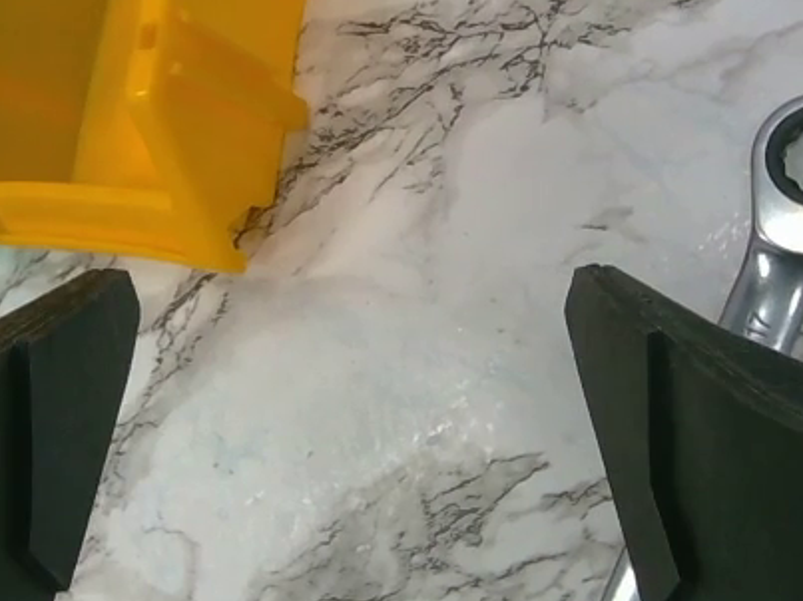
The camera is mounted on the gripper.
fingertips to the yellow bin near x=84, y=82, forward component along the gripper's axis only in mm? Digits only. 157
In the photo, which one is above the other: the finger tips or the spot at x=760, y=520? the finger tips
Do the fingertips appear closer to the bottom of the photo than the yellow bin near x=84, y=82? yes
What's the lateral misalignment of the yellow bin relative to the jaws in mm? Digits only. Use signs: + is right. -113
